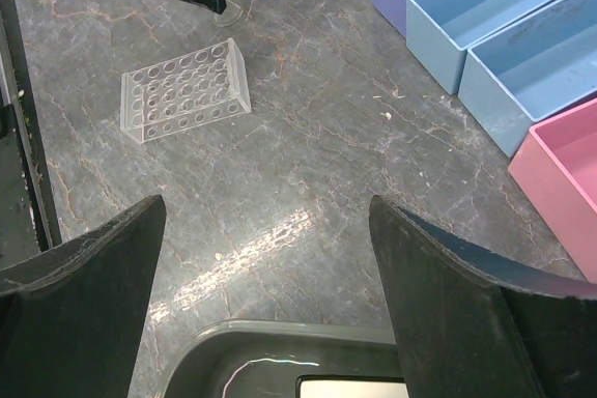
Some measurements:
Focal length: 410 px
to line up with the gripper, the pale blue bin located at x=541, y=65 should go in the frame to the left.
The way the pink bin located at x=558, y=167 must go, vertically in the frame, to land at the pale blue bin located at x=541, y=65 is up.
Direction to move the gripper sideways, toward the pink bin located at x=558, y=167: right.
